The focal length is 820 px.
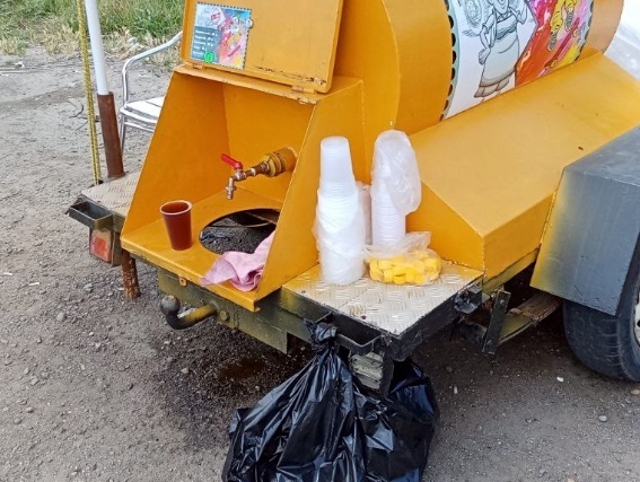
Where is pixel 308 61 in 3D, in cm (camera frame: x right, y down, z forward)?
(-4, -60, 268)

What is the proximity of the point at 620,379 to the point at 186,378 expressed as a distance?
175 cm

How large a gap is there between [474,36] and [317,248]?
942 millimetres

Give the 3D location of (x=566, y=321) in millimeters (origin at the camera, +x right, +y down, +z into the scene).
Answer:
(939, 304, 3141)

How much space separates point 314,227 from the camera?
270cm

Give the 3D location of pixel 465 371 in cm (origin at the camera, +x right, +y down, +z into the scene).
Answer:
(60, 54, 342)

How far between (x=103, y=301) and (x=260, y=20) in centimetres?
176

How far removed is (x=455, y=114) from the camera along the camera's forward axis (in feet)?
9.82

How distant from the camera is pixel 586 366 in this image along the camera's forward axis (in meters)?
3.37

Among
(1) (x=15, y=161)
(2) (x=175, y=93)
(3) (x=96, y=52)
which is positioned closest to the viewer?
(2) (x=175, y=93)

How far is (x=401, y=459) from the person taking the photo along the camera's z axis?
2.59m

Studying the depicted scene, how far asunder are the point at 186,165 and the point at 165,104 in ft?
0.92

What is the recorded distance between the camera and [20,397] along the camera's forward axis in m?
3.36

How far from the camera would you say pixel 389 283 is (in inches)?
104

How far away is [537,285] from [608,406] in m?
0.64

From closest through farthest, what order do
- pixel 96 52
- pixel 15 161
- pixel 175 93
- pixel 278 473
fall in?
pixel 278 473 → pixel 175 93 → pixel 96 52 → pixel 15 161

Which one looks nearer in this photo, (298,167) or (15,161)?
(298,167)

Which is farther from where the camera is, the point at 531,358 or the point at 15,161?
the point at 15,161

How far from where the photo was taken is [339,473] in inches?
98.0

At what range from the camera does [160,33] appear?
25.9ft

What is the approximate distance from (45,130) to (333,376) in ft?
14.0

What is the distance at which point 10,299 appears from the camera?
158 inches

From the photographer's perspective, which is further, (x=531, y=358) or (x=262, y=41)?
(x=531, y=358)
